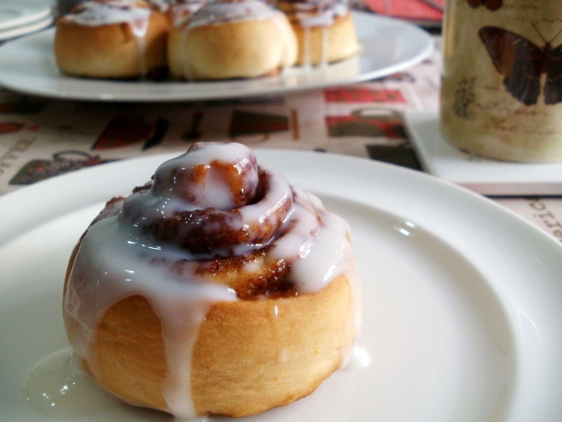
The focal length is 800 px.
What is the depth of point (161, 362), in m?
0.21
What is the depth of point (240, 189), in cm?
22.8
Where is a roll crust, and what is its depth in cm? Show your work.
Pixel: (229, 347)
Edges: (85, 365), (352, 339)
Apparent size = √((352 - 85)² + (365 - 339)²) = 268 px
True size ≈ 7.3 cm
Distance from the camera = focal length × true size / apparent size = 800 × 7.3 / 268 = 21.8 cm
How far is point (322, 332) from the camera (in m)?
0.23
